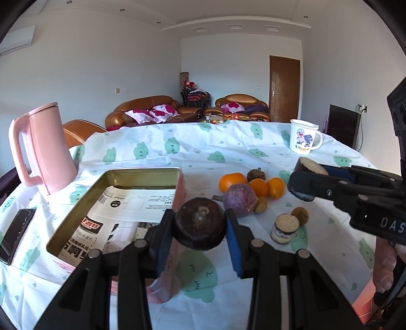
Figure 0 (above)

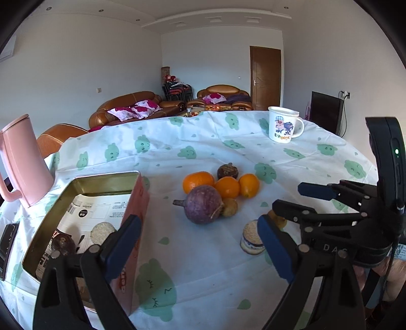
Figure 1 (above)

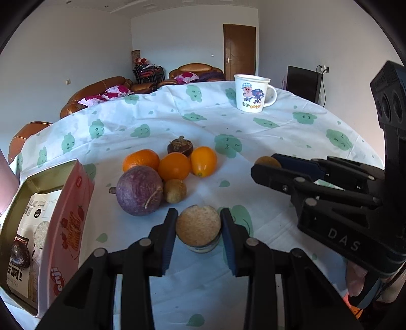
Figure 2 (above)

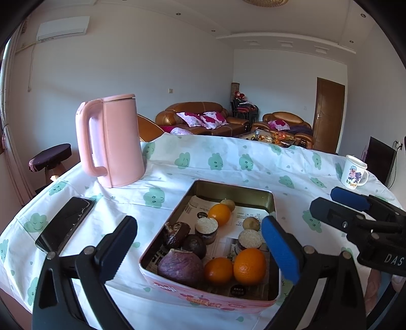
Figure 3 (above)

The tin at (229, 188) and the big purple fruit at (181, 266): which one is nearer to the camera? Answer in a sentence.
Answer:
Of the tin at (229, 188) and the big purple fruit at (181, 266), the one in front from the camera's view is the big purple fruit.
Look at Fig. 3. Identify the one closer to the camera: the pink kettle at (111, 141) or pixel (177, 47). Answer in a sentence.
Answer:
When the pink kettle at (111, 141) and pixel (177, 47) are compared by distance to the camera, the closer is the pink kettle at (111, 141).
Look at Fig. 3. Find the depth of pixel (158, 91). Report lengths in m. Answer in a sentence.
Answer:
Seen from the camera, pixel (158, 91) lies at a depth of 2.473 meters.
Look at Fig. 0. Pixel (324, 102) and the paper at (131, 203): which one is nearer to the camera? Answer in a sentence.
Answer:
Of pixel (324, 102) and the paper at (131, 203), the lower depth value goes to the paper at (131, 203).
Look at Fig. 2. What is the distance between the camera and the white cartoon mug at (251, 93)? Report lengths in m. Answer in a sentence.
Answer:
The camera's distance to the white cartoon mug at (251, 93) comes out to 0.339 meters.
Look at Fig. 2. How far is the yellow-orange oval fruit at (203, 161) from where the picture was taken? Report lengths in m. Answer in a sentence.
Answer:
The yellow-orange oval fruit at (203, 161) sits 0.181 meters from the camera.
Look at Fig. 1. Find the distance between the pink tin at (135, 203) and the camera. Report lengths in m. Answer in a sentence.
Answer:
The pink tin at (135, 203) lies at roughly 0.184 meters from the camera.
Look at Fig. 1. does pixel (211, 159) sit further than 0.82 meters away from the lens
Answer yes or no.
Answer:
no
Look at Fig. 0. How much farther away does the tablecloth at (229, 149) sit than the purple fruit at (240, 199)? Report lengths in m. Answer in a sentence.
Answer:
The depth of the tablecloth at (229, 149) exceeds that of the purple fruit at (240, 199) by 0.253 meters.
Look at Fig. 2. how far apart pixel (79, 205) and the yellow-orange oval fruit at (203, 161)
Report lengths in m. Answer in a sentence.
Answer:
As the crow flies, pixel (79, 205) to the yellow-orange oval fruit at (203, 161) is 0.161 meters.
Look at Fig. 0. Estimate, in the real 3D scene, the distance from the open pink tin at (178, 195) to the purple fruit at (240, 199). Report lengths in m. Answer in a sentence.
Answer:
The actual distance between the open pink tin at (178, 195) and the purple fruit at (240, 199) is close to 0.083 meters.
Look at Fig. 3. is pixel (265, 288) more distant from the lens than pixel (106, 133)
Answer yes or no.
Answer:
no
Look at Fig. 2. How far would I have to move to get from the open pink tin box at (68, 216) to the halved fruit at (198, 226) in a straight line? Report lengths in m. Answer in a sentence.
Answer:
The halved fruit at (198, 226) lies at a distance from the open pink tin box at (68, 216) of about 0.136 meters.
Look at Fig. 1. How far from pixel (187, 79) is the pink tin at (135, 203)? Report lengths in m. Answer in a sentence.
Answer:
Measured point to point, the pink tin at (135, 203) and pixel (187, 79) are 4.721 meters apart.
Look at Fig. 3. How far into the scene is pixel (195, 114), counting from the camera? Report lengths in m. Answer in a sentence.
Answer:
The distance between the lens and pixel (195, 114) is 2.740 meters.
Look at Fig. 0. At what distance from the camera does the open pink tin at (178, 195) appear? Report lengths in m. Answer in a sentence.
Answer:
Relative to the camera, the open pink tin at (178, 195) sits at a depth of 0.210 meters.
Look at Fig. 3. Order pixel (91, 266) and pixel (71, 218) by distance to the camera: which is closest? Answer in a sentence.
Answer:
Between pixel (91, 266) and pixel (71, 218), the lens is nearest to pixel (91, 266).
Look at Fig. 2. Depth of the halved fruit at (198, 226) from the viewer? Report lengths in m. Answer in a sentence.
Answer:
From where the picture was taken, the halved fruit at (198, 226) is about 0.104 meters away.
